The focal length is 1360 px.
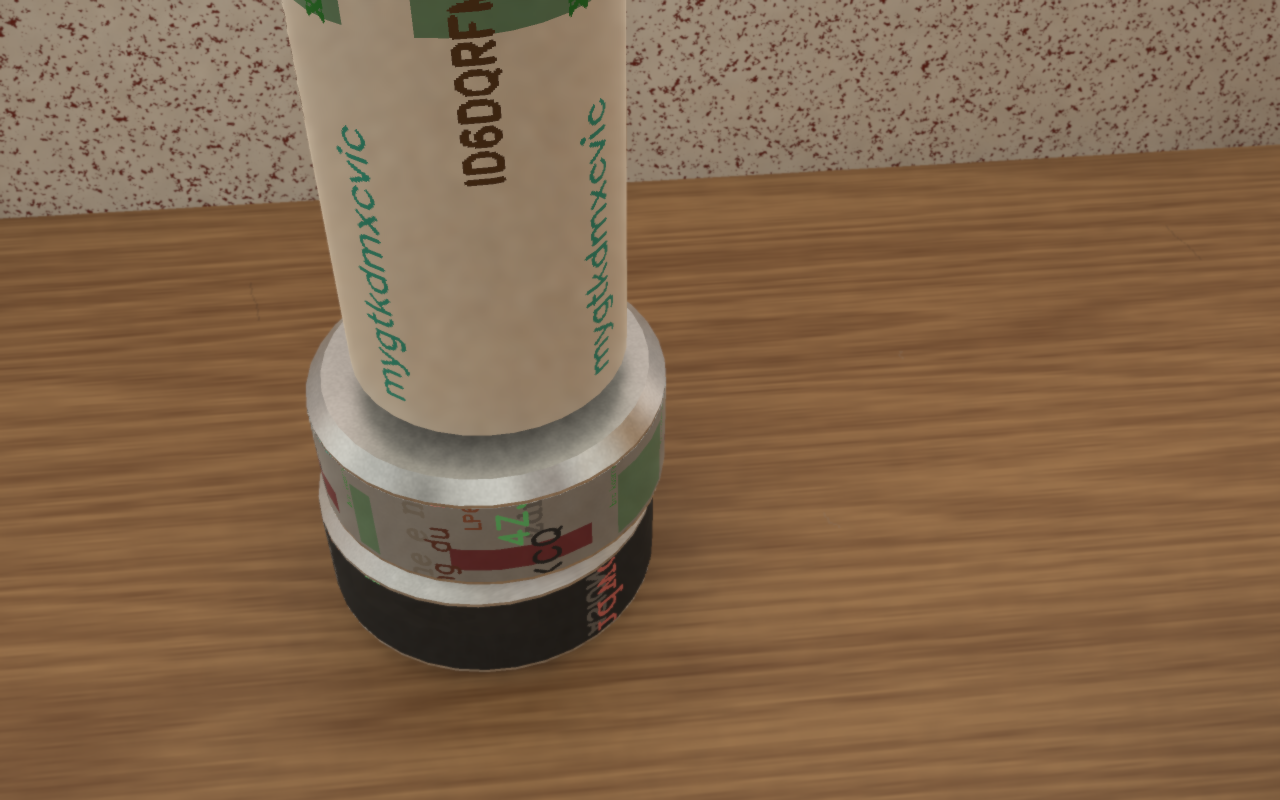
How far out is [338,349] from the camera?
32.3 cm

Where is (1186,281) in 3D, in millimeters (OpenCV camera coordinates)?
(183, -40, 455)

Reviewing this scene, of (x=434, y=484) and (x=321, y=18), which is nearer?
(x=321, y=18)

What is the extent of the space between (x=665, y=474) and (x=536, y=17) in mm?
183

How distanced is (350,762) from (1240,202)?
1.193 ft

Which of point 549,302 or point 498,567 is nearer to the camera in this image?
point 549,302

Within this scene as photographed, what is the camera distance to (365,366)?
295 millimetres

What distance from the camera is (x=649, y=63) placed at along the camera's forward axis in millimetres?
462

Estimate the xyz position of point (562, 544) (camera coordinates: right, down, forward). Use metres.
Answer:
(-0.018, 0.033, 0.308)

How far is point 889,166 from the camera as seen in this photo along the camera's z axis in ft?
1.648

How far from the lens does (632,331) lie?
0.328 metres

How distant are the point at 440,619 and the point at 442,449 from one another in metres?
0.047

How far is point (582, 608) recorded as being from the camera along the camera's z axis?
332 millimetres

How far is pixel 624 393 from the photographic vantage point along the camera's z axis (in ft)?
1.025

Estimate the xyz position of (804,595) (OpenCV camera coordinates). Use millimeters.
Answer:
(43, 52, 359)

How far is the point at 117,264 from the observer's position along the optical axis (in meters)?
0.459

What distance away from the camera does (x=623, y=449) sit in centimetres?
30.4

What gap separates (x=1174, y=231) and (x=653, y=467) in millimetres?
249

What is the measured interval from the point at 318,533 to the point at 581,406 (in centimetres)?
11.1

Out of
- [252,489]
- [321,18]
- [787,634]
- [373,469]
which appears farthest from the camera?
[252,489]

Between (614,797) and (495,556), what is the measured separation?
0.210ft

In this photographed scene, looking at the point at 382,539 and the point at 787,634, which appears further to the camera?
the point at 787,634

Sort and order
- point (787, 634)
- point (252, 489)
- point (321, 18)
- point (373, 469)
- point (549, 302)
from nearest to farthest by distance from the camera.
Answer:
point (321, 18) → point (549, 302) → point (373, 469) → point (787, 634) → point (252, 489)
